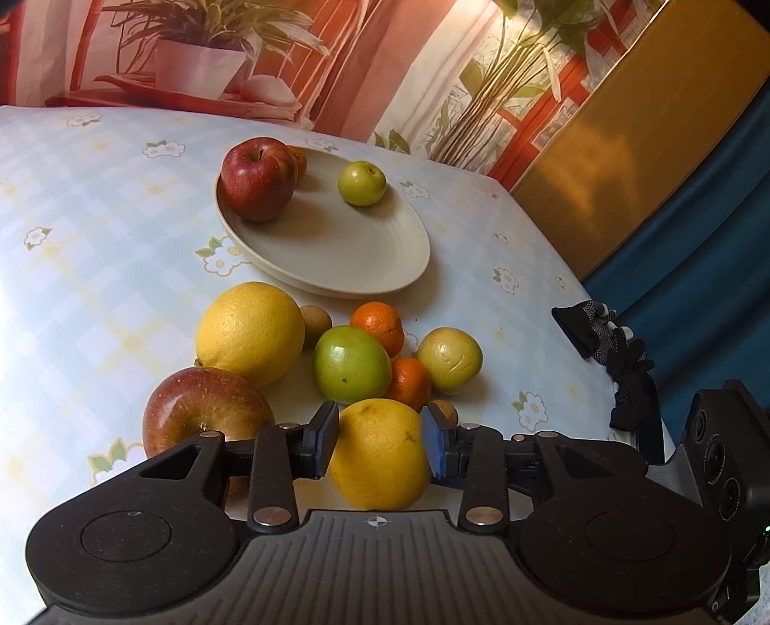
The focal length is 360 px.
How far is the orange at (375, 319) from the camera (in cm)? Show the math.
True size ≈ 3.8 cm
Edges: (360, 306), (403, 342)
Size in the image = √((403 − 360)² + (342 − 306)²) = 56 px
Distance from the camera = focal length × true size ÷ size in the image = 360 × 3.8 ÷ 56 = 24.4 cm
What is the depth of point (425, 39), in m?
0.44
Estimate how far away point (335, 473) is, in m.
0.16
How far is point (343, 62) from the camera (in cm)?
44.7
